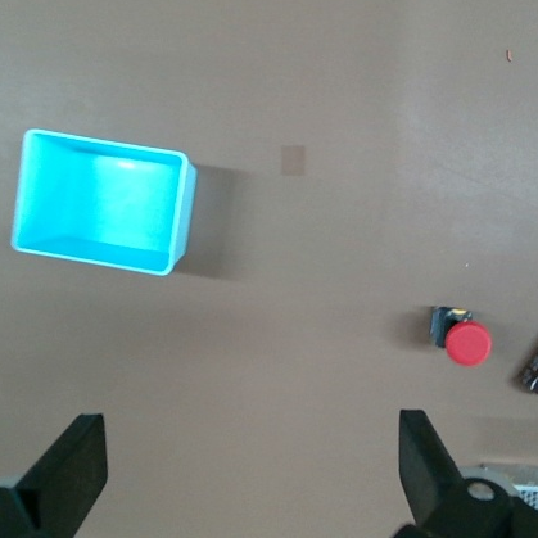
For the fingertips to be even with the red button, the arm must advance 24.9 centimeters.
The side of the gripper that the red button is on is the right.
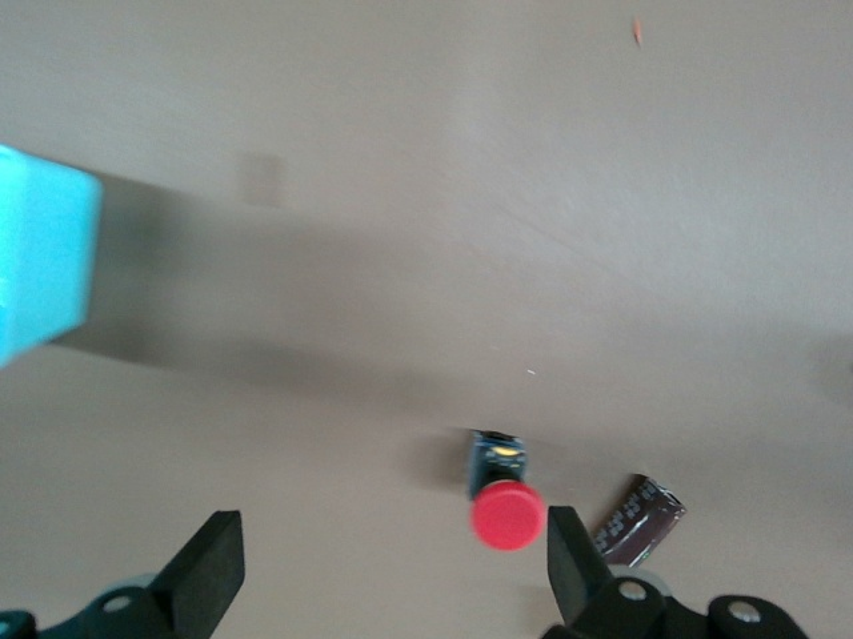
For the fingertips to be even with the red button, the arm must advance 9.3 centimeters.
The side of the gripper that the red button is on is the right.
